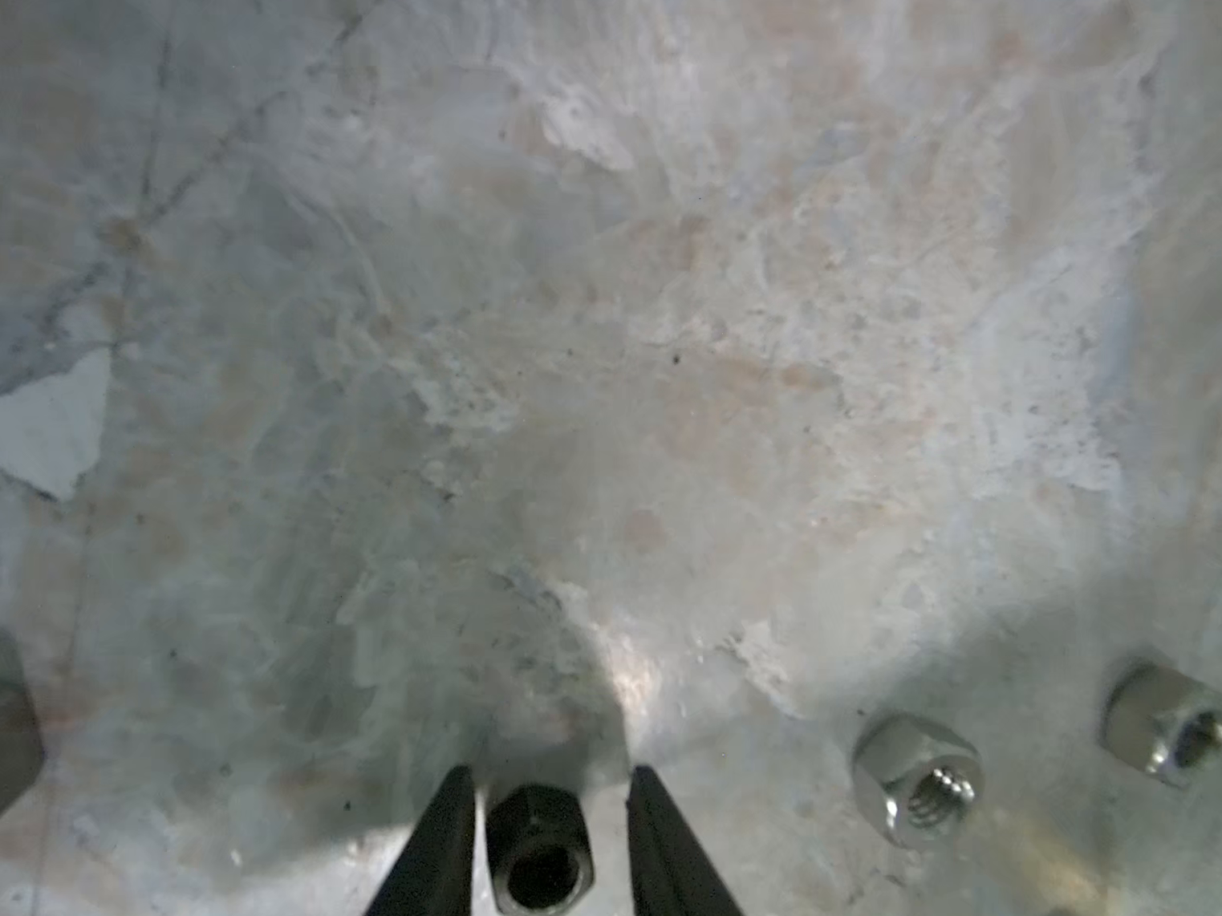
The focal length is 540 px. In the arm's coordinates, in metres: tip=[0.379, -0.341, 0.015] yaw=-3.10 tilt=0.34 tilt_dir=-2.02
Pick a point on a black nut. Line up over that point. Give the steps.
Black nut: at (538, 852)
Going straight down, the gripper lands at: (547, 794)
Error right in the image: about -0.002 m
Error up in the image: about -0.008 m
Image right, in the arm's axes = (cos(yaw), sin(yaw)) = (cos(-3.10), sin(-3.10)) = (-0.999, -0.042)
Image up, in the arm's axes = (-sin(yaw), cos(yaw)) = (0.042, -0.999)
Move = error right * image right + error up * image up = -0.002 * (-0.999, -0.042) + (-0.008) * (0.042, -0.999) = (0.002, 0.008) m
Goal = tip + move = (0.379, -0.341) + (0.002, 0.008) = (0.381, -0.333) m
Length of the move = sqrt(0.002^2 + 0.008^2) = 0.008 m
Lined up already (within 0.02 m)? 0.008 < 0.02, so yes
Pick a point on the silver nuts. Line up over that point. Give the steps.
Silver nuts: at (917, 793)
Going straight down, the gripper lands at: (547, 794)
Error right in the image: about 0.075 m
Error up in the image: about -0.009 m
Image right, in the arm's axes = (cos(yaw), sin(yaw)) = (cos(-3.10), sin(-3.10)) = (-0.999, -0.042)
Image up, in the arm's axes = (-sin(yaw), cos(yaw)) = (0.042, -0.999)
Move = error right * image right + error up * image up = 0.075 * (-0.999, -0.042) + (-0.009) * (0.042, -0.999) = (-0.075, 0.006) m
Goal = tip + move = (0.379, -0.341) + (-0.075, 0.006) = (0.304, -0.335) m
Length of the move = sqrt((-0.075)^2 + 0.006^2) = 0.075 m
Lined up already (within 0.02 m)? 0.075 >= 0.02, so no
